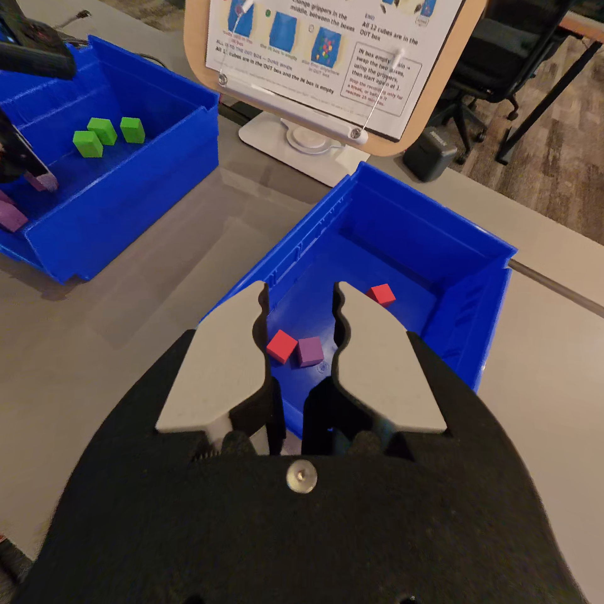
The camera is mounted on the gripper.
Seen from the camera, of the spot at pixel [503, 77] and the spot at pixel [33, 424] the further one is the spot at pixel [503, 77].
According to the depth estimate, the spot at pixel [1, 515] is 20.8 centimetres from the camera.
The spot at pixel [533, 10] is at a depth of 123.7 centimetres.
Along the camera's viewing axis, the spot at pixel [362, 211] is 36.4 centimetres out.
